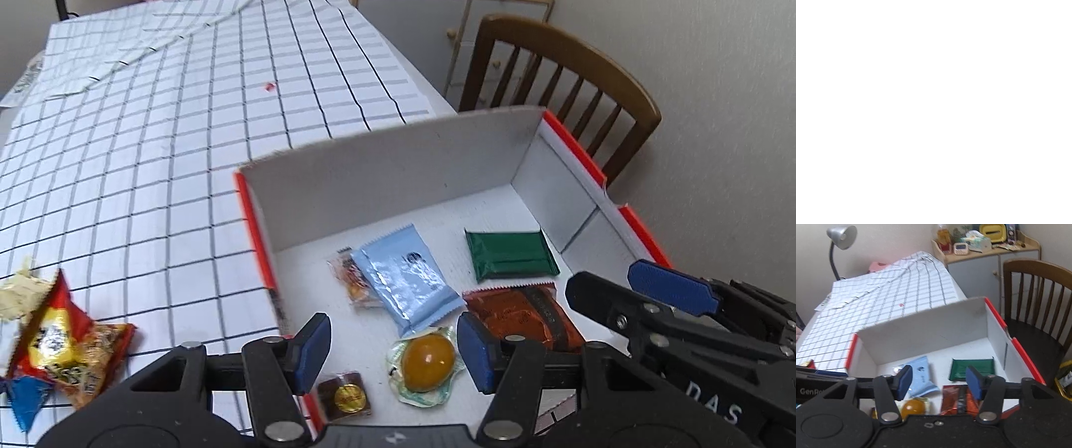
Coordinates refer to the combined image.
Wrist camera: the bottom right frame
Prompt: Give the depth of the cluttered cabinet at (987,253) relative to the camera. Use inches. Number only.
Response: 30

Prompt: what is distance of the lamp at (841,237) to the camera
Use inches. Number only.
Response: 24

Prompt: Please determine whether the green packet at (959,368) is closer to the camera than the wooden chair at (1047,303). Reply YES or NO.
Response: YES.

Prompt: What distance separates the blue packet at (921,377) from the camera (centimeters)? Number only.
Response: 31

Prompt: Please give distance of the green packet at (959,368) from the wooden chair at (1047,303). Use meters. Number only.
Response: 0.63

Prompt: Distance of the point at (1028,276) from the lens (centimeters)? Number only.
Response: 73

